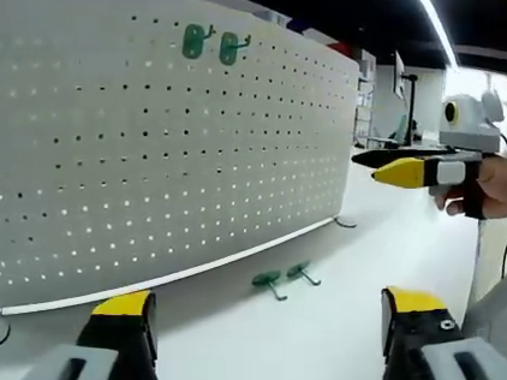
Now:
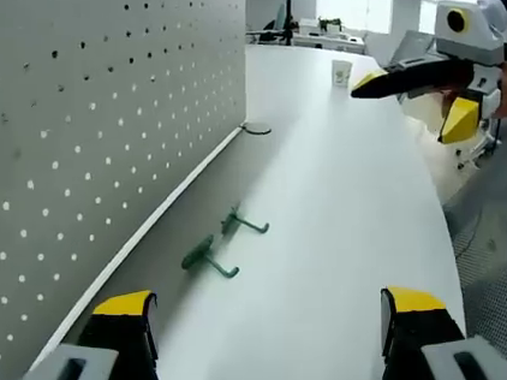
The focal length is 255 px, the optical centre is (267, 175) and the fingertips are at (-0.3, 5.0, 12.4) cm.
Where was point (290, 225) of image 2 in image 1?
[336, 287]
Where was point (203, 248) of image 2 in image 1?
[270, 277]
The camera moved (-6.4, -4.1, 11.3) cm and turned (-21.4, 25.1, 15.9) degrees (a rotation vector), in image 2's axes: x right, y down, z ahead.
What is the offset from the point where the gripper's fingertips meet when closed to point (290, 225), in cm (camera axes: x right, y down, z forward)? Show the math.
Match in image 1: (336, 287)
Lens distortion: too large to triangulate
Depth ≈ 28.0 cm
Right of the camera = (x - centre x) * depth / focal length = (290 - 267) * 28.0 / 255 = 2.5 cm
Down from the camera = (y - centre y) * depth / focal length = (225 - 175) * 28.0 / 255 = 5.5 cm
Offset = (right, down, depth) - fingertips = (2.5, 5.5, 28.0) - (-0.3, 5.0, 12.4) = (2.8, 0.5, 15.6) cm
Between the fingers? no
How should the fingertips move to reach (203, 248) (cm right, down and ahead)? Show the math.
Match in image 1: (270, 277)
Lens distortion: too large to triangulate
Depth ≈ 23.6 cm
Right of the camera ≈ -6.3 cm
Down from the camera ≈ 7.2 cm
Offset = (right, down, depth) - fingertips = (-6.3, 7.2, 23.6) - (-0.3, 5.0, 12.4) = (-6.0, 2.2, 11.2) cm
Between the fingers? no
